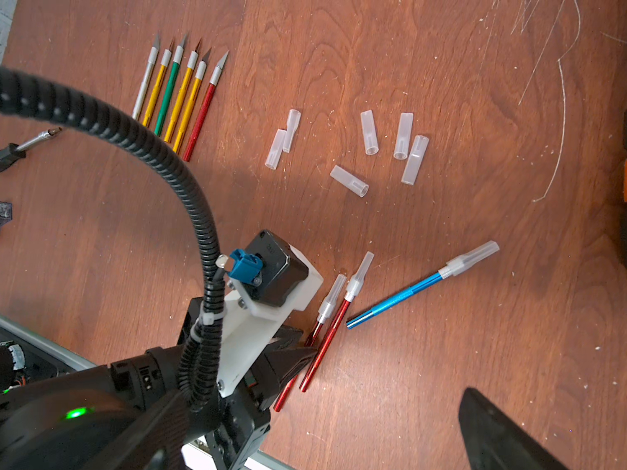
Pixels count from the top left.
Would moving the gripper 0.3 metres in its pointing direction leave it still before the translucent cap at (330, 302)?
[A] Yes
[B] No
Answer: B
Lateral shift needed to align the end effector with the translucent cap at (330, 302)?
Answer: right by 0.005 metres
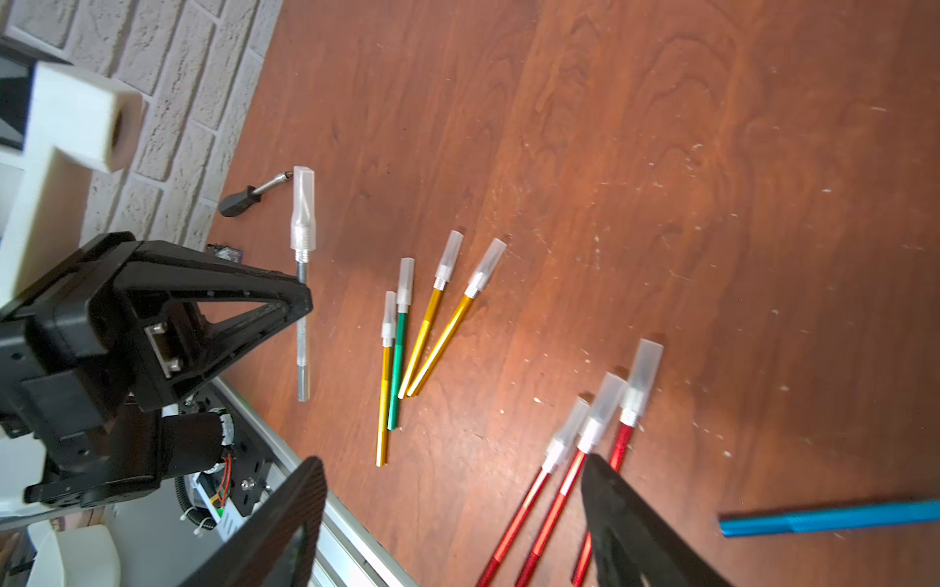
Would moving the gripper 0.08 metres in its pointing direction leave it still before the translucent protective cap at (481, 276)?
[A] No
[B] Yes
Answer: B
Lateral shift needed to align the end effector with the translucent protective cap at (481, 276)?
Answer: right by 0.019 metres
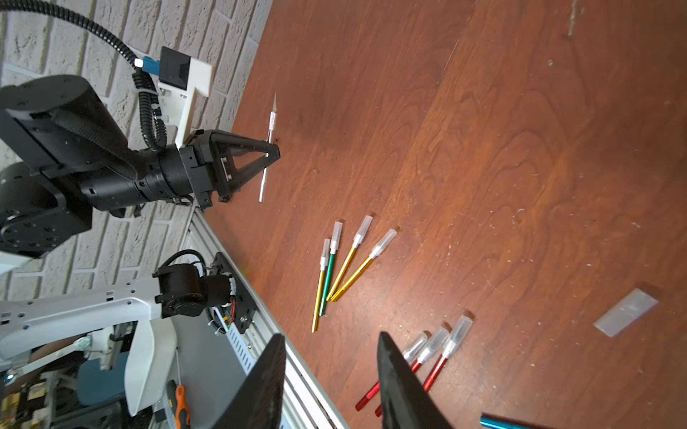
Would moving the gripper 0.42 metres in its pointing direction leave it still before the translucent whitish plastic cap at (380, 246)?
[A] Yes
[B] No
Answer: B
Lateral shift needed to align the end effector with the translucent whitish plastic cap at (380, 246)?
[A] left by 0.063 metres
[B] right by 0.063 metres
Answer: B
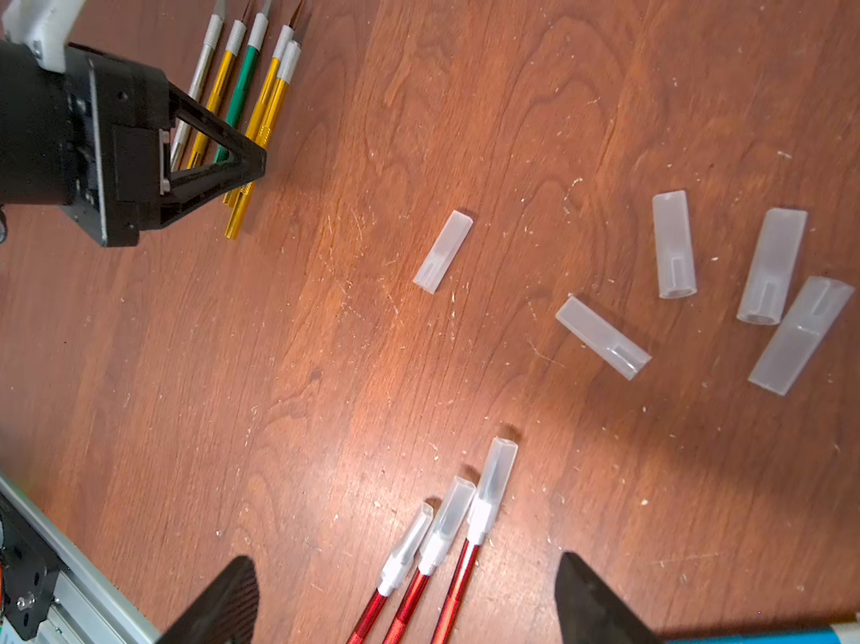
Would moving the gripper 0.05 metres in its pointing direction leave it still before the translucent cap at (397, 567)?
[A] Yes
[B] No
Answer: A
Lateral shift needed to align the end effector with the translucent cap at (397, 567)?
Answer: left by 0.006 metres
